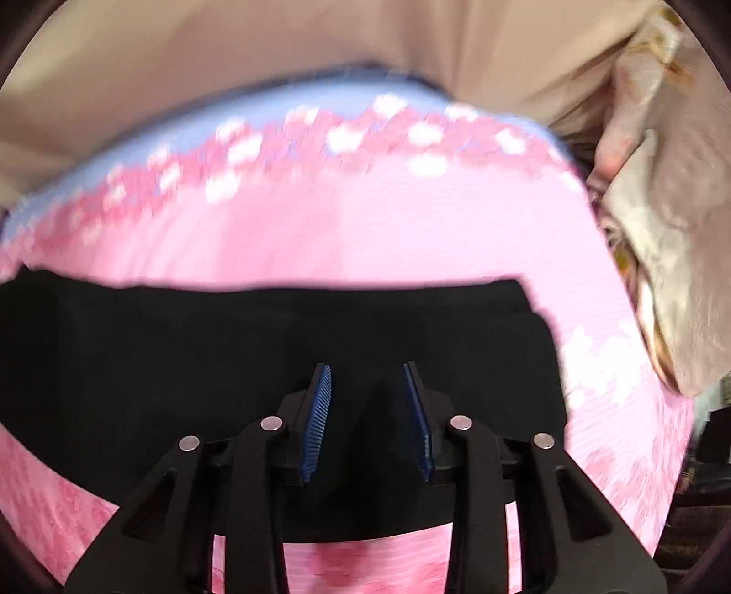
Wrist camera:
Operator: Distance of the surface at (333,351) relative to the bed at pixel (366,238), in centimetres?
Robot: 9 cm
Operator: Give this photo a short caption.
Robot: Gripper over folded black fabric
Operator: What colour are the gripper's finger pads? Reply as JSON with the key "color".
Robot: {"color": "blue"}
Operator: What distance is the surface at (401,134) from the camera at, in centimetres?
Robot: 28 cm
Operator: Estimate depth: the bed at pixel (366,238). Answer in centimetres.
Robot: 21 cm
Operator: How far from the camera would you say the surface at (235,284) is, in centimetres?
Robot: 19 cm
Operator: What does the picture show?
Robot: A black two-fingered gripper reaches toward a dark piece of cloth lying on a pink floral cover, with beige fabric around it.
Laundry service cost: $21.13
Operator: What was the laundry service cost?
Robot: $21.13
